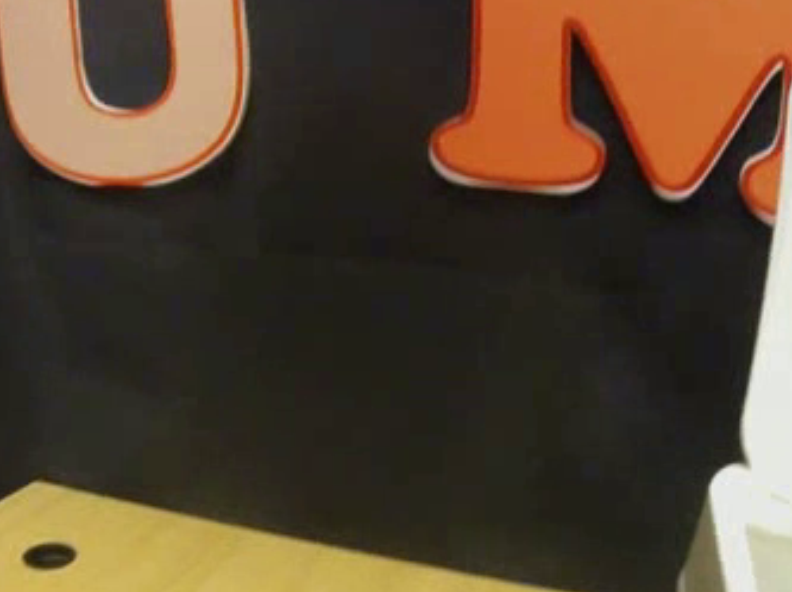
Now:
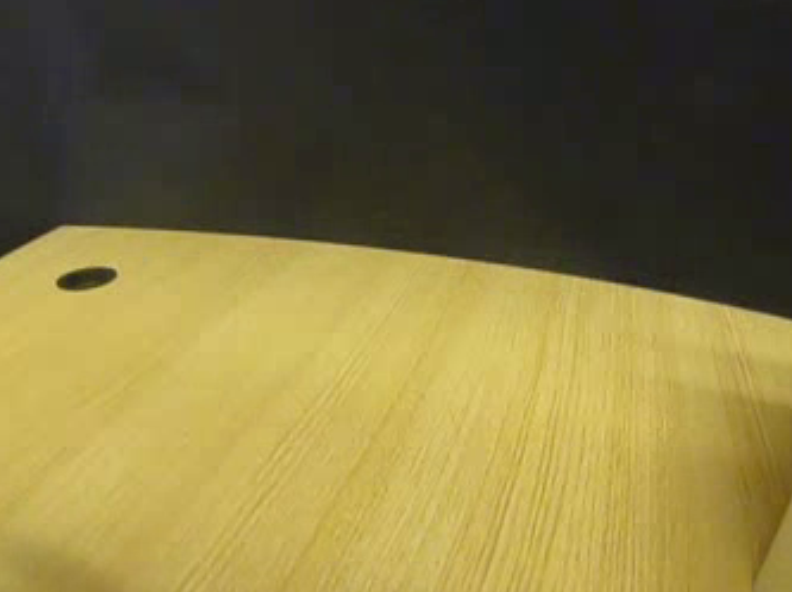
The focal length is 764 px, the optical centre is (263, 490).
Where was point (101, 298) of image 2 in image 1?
[60, 581]
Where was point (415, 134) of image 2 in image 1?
[344, 447]
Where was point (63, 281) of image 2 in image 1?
[29, 556]
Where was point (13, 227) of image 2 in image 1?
out of view
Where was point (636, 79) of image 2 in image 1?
[546, 406]
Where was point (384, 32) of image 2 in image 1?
[319, 353]
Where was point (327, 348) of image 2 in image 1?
out of view
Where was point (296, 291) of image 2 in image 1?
[226, 591]
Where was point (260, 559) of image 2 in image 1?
out of view
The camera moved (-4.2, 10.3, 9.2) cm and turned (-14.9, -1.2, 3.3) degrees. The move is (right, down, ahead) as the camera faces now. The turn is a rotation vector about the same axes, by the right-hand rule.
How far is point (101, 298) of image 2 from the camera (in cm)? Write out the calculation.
In image 1: (60, 581)
Lens distortion: too large to triangulate
Estimated depth ~ 58.7 cm
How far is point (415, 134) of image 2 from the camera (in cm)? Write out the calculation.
In image 1: (344, 447)
Lens distortion: too large to triangulate
Estimated depth ~ 53.0 cm
